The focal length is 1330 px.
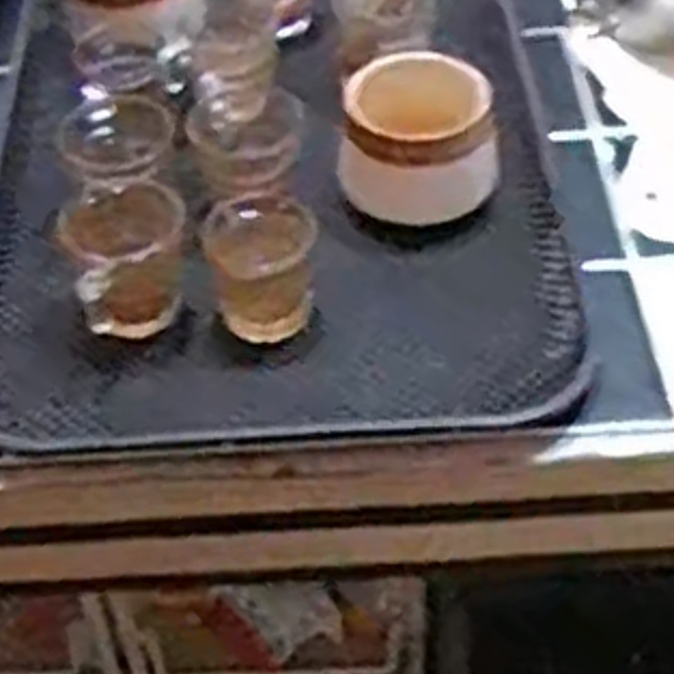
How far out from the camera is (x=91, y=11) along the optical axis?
2.412 ft

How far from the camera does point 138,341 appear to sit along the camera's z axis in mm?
624

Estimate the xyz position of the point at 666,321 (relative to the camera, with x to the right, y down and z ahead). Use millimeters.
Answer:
(155, -8, 641)

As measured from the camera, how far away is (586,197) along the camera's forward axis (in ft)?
2.23

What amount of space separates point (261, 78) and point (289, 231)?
0.11 metres

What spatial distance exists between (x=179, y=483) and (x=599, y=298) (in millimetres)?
214

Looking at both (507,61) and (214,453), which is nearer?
(214,453)

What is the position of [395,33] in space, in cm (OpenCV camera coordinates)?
(3.2, -16.3, 70.8)

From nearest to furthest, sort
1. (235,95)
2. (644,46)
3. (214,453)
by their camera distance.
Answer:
1. (214,453)
2. (235,95)
3. (644,46)

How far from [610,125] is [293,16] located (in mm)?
187

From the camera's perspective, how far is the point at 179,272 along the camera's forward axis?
24.45 inches

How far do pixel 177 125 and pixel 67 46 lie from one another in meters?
0.14

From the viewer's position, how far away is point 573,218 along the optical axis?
0.67m

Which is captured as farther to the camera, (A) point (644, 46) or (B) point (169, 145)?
(A) point (644, 46)

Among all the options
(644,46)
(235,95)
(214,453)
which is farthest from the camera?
(644,46)

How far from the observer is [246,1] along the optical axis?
0.72 m

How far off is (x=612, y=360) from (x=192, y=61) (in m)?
0.27

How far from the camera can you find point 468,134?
650 millimetres

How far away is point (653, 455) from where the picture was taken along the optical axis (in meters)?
0.59

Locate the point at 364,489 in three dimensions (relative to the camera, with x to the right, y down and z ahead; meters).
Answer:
(0.012, 0.068, 0.610)

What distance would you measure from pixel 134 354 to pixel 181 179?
0.09 metres

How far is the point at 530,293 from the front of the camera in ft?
2.11

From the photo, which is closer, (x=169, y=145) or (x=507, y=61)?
(x=169, y=145)
